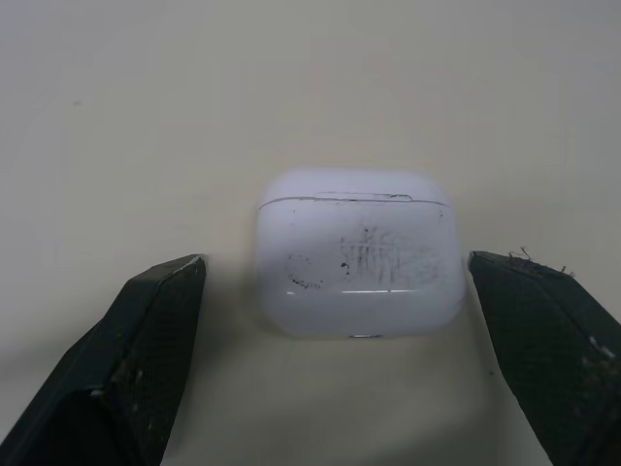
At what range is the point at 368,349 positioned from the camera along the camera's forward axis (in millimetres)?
98

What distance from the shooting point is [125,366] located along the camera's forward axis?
59mm

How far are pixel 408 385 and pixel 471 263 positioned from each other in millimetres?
35

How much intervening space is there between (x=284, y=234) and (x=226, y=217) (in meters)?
0.027

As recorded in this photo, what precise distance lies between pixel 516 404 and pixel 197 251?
0.089m

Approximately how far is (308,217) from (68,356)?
0.054m

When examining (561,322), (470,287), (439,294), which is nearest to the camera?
(561,322)

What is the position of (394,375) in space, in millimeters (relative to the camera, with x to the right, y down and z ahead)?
(21, 35, 95)

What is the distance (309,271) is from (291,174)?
0.094 feet

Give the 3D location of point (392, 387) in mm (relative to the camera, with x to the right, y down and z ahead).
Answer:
(20, 38, 94)

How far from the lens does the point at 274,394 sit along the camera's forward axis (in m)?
0.091

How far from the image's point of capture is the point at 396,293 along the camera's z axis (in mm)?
85

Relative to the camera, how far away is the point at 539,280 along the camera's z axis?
0.241 feet

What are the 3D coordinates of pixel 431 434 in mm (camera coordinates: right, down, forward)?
(28, 47, 89)

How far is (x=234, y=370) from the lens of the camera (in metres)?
0.093

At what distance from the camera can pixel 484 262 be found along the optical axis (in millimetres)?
91

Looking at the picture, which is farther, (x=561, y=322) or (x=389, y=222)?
(x=389, y=222)

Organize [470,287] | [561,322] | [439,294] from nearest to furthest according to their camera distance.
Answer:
[561,322]
[439,294]
[470,287]

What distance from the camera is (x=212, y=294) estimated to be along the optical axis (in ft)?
0.330

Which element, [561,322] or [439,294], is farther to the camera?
[439,294]

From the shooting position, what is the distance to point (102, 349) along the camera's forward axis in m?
0.060

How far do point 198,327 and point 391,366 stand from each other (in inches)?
1.97
